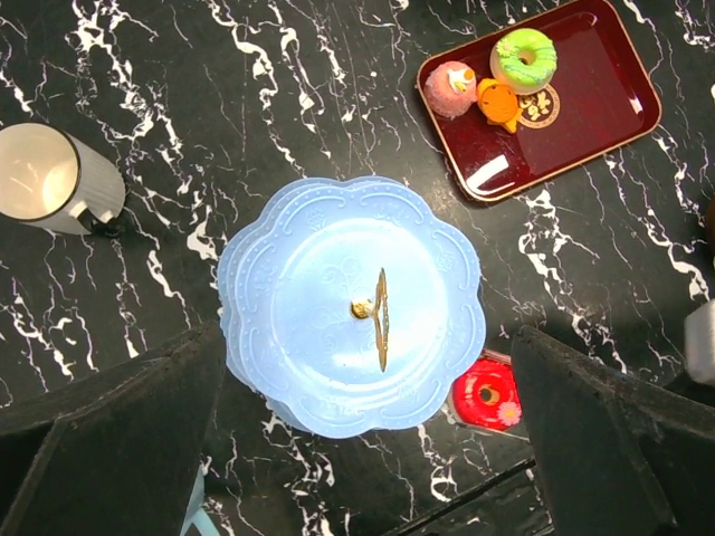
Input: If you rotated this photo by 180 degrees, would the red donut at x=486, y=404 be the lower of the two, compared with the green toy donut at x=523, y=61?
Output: No
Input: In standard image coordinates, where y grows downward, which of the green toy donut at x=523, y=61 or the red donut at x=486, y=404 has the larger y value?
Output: The red donut
